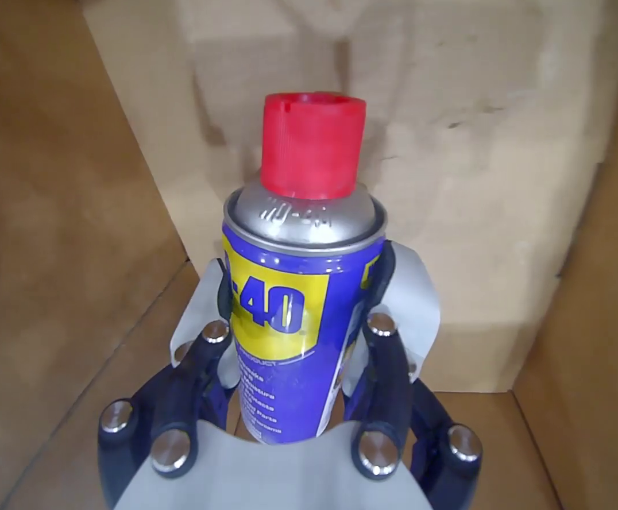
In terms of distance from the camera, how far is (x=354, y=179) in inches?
3.77

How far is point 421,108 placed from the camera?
12.0 centimetres

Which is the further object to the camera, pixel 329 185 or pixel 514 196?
pixel 514 196

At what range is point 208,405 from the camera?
7.6 centimetres

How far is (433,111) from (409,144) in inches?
0.62

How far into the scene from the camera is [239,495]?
0.05m

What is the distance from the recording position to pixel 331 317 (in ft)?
0.34

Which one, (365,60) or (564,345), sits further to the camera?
(564,345)

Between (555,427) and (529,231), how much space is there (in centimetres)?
11.6

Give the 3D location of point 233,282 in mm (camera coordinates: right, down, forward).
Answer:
(-30, 11, 106)

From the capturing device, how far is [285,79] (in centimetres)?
11.8

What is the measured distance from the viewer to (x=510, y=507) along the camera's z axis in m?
0.16

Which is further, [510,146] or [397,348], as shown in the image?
[510,146]

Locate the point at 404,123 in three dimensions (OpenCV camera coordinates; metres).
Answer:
(0.041, -0.058, 0.124)

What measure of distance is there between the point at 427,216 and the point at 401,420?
4.27 inches

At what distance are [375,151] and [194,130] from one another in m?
0.09

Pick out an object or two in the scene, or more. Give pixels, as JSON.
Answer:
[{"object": "red cap", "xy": [313, 142]}]

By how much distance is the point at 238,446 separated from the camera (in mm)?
59
